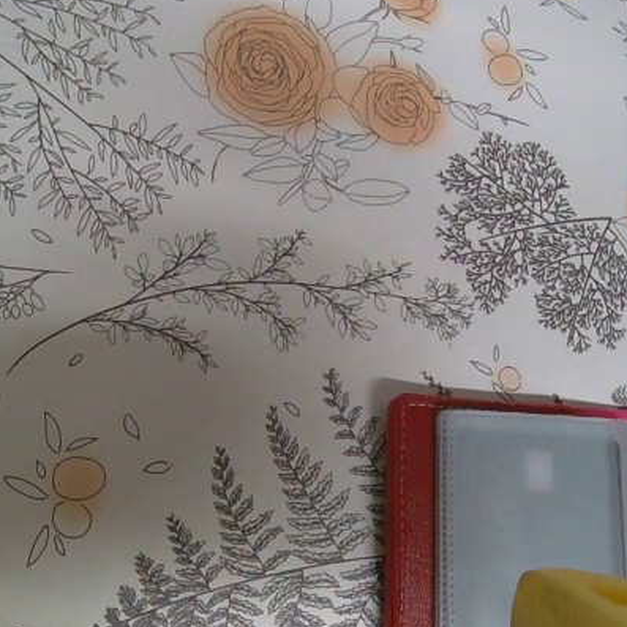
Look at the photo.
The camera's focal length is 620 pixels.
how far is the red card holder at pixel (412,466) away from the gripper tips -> The red card holder at pixel (412,466) is 3.2 inches away.
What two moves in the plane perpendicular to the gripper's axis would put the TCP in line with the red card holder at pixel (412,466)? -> The alignment correction needed for the red card holder at pixel (412,466) in the gripper frame is 1.7 inches right and 0.9 inches down.
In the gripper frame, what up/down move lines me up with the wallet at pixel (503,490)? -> For the arm to point straight at the wallet at pixel (503,490), its up/down shift in the tool frame is 1.2 inches down.
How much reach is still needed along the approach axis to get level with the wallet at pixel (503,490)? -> Still 2.6 inches.
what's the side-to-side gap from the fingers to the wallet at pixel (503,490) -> 2.7 inches right to line up with the wallet at pixel (503,490).
